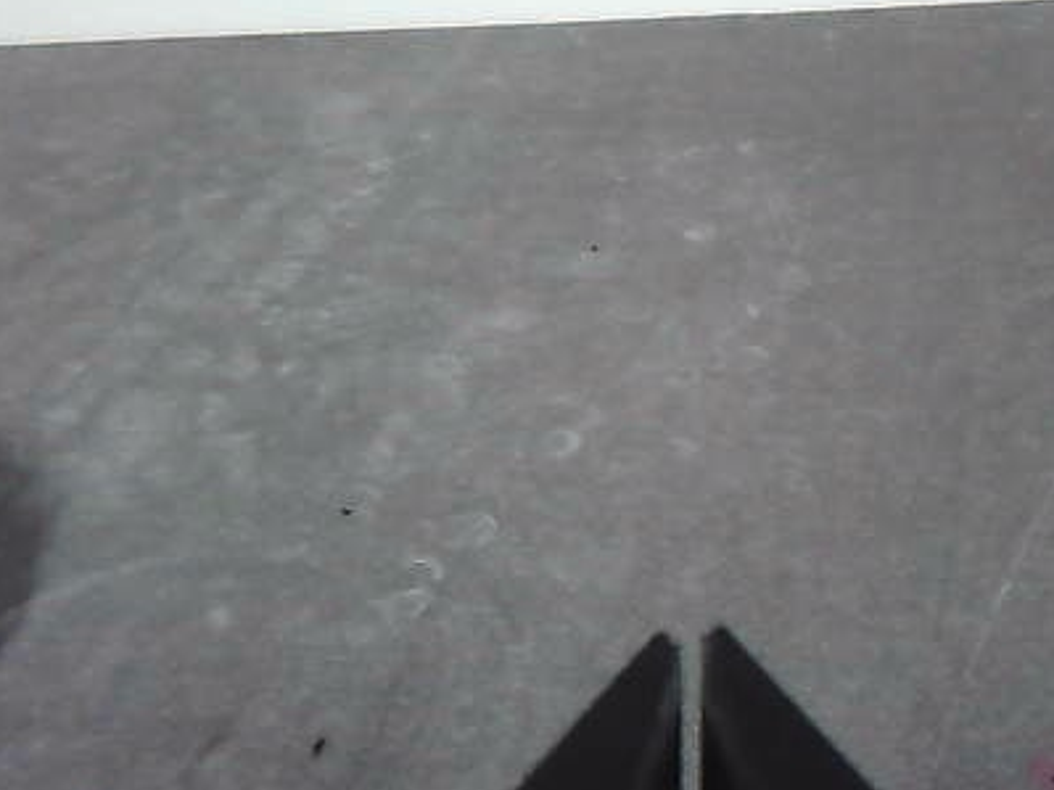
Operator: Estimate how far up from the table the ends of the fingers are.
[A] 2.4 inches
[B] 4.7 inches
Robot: [B] 4.7 inches
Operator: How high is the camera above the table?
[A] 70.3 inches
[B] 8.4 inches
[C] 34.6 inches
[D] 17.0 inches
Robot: [B] 8.4 inches
